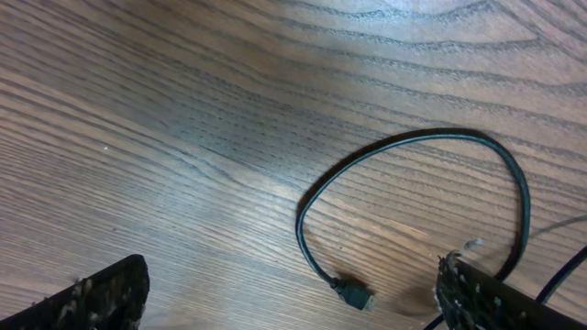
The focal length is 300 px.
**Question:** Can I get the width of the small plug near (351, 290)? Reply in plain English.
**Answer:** To fit around the small plug near (351, 290), the fingers should spread 0.7 inches.

